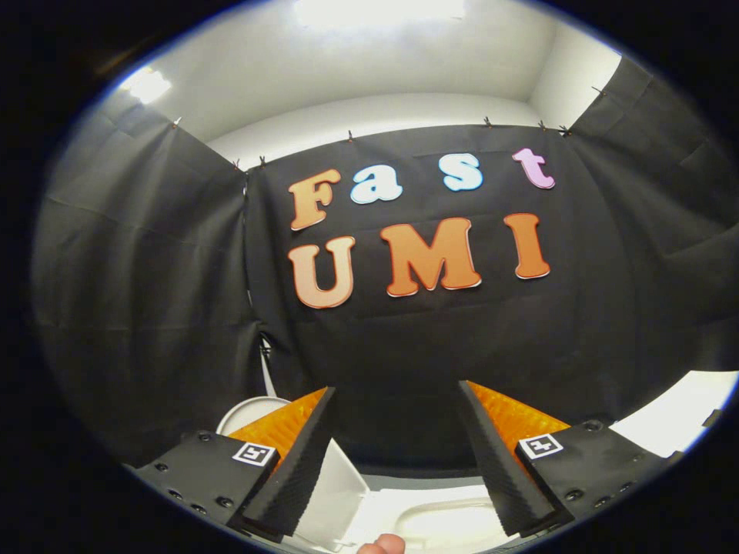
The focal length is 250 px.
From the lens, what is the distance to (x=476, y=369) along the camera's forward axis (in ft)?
2.958

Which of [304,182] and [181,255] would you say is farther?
[304,182]

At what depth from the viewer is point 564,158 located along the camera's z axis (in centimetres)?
97.9

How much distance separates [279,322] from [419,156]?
1.205m

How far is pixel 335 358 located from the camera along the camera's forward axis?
3.557 ft

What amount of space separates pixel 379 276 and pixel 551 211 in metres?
0.906

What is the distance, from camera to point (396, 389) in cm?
98.3

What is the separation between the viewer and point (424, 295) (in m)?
0.989

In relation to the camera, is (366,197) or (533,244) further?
(366,197)

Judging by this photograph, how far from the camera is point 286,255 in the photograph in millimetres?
1230

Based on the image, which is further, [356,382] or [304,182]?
[304,182]

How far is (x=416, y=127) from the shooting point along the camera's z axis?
1308mm

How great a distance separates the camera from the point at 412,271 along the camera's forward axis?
101.3 cm

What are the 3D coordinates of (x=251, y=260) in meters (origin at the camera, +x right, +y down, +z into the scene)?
(-0.657, -0.109, 1.291)

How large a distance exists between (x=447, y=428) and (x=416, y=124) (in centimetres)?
198.4

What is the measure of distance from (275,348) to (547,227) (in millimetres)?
1530

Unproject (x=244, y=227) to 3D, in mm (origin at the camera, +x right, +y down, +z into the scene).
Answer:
(-743, -338, 1338)
